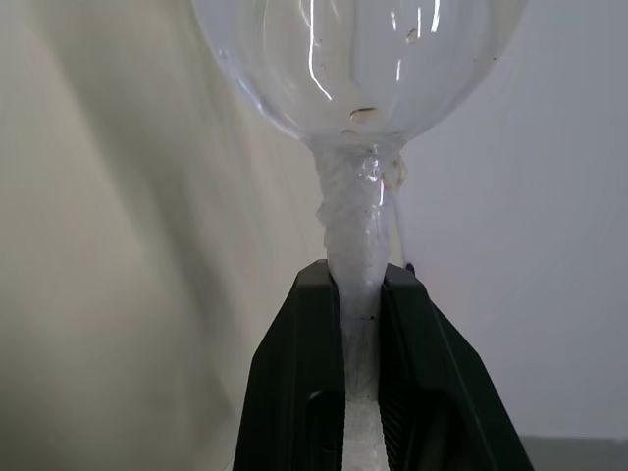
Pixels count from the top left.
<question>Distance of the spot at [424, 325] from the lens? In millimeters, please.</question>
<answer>66</answer>
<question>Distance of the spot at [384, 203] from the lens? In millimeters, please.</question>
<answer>77</answer>
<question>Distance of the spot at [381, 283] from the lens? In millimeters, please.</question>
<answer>76</answer>
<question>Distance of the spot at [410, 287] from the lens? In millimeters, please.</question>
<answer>73</answer>
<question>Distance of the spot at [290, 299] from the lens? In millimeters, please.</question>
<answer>72</answer>
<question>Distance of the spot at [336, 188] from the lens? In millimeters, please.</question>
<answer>77</answer>
